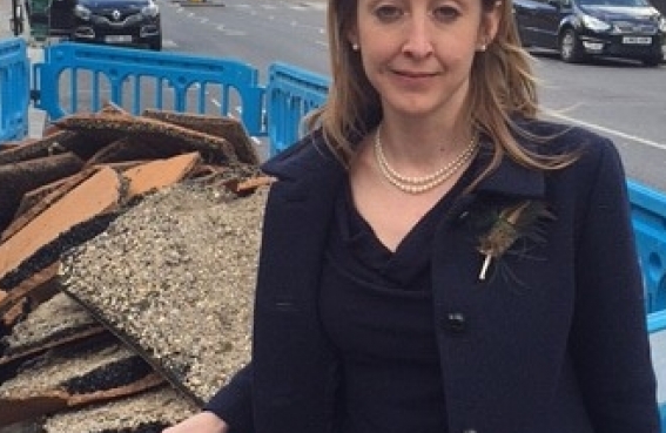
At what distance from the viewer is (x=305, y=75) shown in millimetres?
7625

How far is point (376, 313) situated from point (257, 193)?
3.92 meters

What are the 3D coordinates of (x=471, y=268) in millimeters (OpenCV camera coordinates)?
(195, 73, 1717)

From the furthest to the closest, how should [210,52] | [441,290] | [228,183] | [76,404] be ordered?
1. [210,52]
2. [228,183]
3. [76,404]
4. [441,290]

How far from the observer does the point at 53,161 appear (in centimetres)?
721

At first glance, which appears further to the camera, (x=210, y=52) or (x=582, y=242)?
(x=210, y=52)

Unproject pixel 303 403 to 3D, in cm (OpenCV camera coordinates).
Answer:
(-4, 28, 183)

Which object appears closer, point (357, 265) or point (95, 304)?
point (357, 265)

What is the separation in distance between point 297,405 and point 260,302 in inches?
6.5

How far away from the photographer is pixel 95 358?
4337 millimetres

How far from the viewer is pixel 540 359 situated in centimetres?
175

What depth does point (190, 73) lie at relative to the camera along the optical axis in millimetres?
9343

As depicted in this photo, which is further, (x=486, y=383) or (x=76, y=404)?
(x=76, y=404)

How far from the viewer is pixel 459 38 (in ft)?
5.89

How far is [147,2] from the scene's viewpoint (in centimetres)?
2432

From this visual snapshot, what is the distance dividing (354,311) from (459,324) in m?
0.16

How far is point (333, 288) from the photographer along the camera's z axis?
1797 millimetres

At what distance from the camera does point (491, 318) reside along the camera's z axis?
1.71 m

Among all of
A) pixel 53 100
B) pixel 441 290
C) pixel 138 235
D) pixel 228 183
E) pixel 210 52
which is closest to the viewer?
pixel 441 290

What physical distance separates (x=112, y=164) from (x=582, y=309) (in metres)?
5.33

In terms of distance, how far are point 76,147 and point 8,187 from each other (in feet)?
1.59

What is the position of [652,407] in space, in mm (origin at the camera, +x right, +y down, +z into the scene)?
(480, 288, 1839)

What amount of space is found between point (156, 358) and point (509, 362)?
7.87ft
